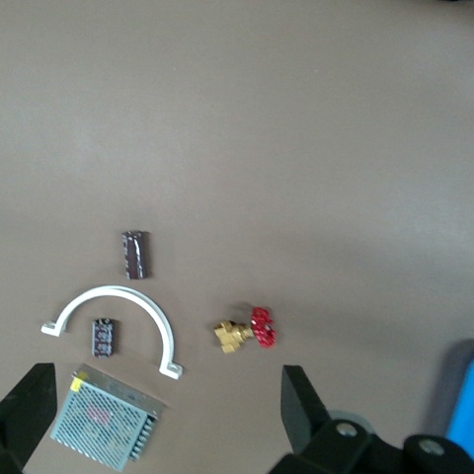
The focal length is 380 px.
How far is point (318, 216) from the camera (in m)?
0.49
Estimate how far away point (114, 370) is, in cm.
54.4
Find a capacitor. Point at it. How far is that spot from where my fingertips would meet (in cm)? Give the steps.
Where the fingertips would meet: pixel (168, 385), depth ≈ 16.4 cm
Capacitor: pixel (135, 253), depth ≈ 49.5 cm
Ahead = object depth - fingertip depth = 49.5 - 16.4 = 33.1 cm
Right of the fingertips ≈ -6.3 cm
Down from the fingertips ≈ -4.7 cm
Total distance = sqrt(ahead^2 + right^2 + down^2) = sqrt(33.1^2 + (-6.3)^2 + (-4.7)^2) = 34.0 cm
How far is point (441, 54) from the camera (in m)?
0.45
